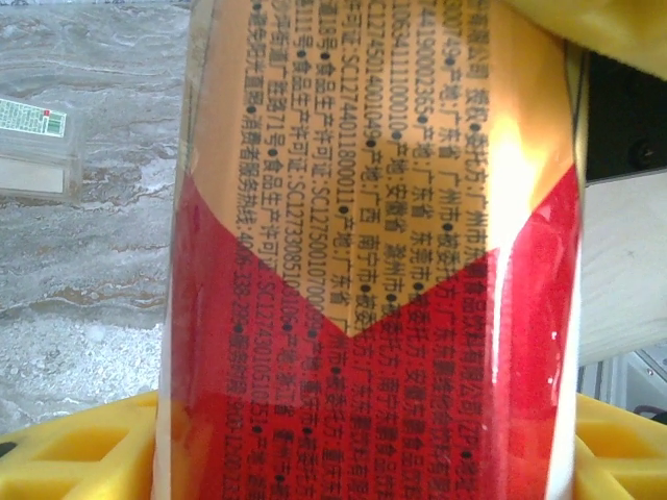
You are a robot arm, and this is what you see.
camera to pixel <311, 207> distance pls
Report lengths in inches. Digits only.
2.0
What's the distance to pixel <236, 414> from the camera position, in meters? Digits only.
0.050
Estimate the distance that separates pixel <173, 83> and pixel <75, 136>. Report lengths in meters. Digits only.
0.198
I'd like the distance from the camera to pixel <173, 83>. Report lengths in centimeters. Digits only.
45.6
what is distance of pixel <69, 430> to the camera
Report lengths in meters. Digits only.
0.068
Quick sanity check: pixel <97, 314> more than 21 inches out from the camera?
nope
